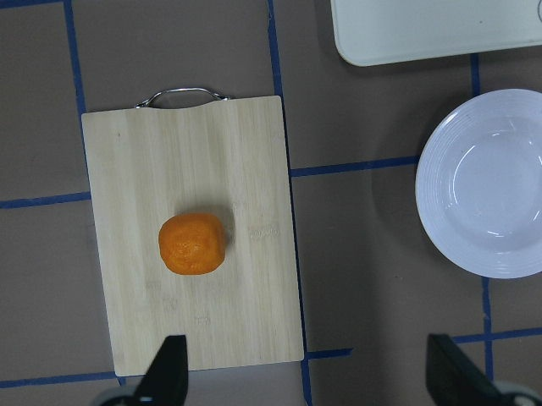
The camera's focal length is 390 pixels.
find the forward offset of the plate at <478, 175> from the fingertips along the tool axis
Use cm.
Roughly 32.9 cm ahead of the tips.
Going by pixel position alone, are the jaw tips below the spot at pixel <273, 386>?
No.
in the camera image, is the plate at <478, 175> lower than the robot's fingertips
No.
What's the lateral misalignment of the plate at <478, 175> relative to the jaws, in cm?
Approximately 23.6 cm to the right.
